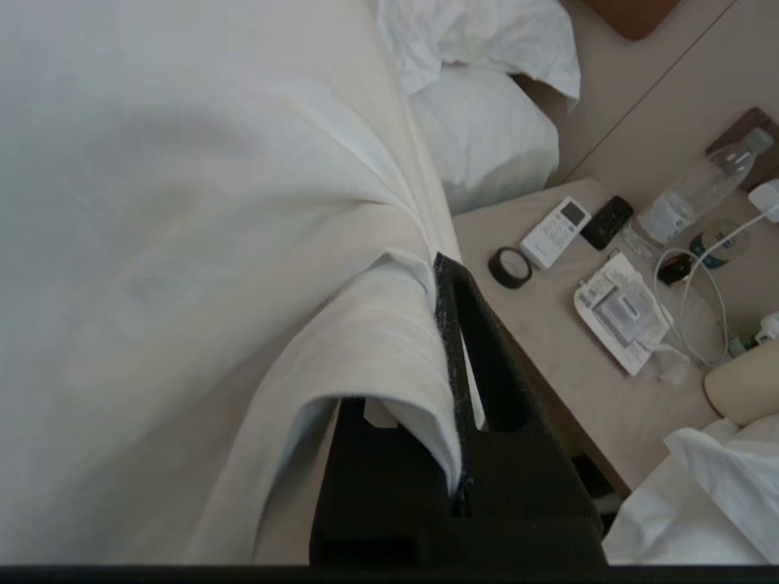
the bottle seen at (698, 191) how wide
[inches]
2.7 inches
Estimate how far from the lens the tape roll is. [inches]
28.2 inches
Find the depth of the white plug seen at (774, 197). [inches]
31.1 inches
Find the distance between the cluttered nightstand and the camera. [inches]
26.2 inches
